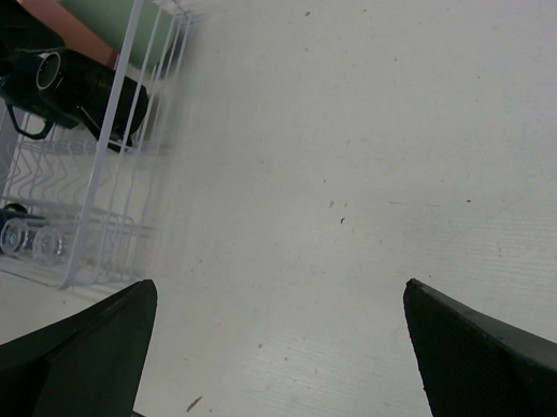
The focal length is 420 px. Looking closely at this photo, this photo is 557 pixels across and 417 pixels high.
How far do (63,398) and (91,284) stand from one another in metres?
0.536

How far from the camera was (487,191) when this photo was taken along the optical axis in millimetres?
349

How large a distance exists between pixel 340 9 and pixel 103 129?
292 mm

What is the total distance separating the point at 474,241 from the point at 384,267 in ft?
0.257

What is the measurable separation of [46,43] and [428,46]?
0.373 meters

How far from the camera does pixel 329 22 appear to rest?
47.1 cm

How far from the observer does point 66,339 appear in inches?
3.56

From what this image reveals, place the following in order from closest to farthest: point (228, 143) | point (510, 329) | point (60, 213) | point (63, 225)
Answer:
point (510, 329) < point (228, 143) < point (63, 225) < point (60, 213)

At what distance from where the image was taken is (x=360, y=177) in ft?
1.343

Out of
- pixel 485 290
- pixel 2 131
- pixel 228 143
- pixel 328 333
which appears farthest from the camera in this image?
pixel 2 131

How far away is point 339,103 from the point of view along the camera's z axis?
0.440m

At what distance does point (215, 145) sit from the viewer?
20.23 inches

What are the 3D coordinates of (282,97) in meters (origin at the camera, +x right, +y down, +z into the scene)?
(0.004, -0.125, 0.480)

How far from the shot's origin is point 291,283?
421 millimetres

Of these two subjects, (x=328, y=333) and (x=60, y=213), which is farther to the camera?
(x=60, y=213)

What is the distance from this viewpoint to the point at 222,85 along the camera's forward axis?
533 millimetres

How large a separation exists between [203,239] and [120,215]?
0.469 ft

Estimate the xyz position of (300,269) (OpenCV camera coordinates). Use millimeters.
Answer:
(22, 61, 419)

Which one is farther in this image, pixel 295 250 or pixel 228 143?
pixel 228 143

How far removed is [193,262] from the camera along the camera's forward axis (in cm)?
49.1

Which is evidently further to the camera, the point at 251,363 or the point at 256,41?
the point at 256,41

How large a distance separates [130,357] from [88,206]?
371 millimetres

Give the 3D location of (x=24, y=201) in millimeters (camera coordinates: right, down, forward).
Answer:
(-398, -11, 659)
